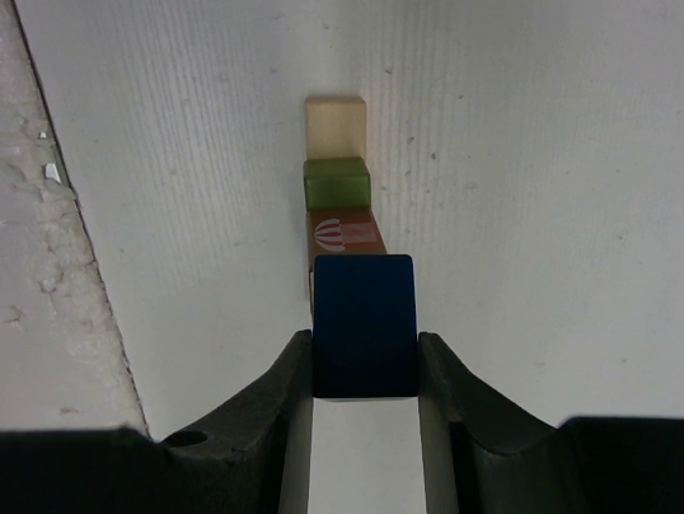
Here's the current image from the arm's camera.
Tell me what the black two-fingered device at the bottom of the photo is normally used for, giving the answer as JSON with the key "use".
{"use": "grasping and holding objects"}
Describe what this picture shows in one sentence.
A gripper holds a dark blue block above a pale surface, with green, reddish-brown and light tan blocks lined up beyond it.
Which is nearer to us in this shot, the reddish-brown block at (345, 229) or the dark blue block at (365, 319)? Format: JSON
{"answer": "dark blue block"}
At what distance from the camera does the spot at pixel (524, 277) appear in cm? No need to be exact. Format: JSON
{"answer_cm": 30}
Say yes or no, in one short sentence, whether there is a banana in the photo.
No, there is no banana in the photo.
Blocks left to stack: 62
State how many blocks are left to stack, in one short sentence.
There are 62 blocks left to stack.
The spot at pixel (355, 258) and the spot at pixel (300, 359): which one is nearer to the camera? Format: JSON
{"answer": "spot at pixel (300, 359)"}
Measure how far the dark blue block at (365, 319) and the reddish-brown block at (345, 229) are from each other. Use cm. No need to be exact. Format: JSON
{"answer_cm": 8}
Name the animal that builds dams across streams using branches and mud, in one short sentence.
Beavers build dams across streams.
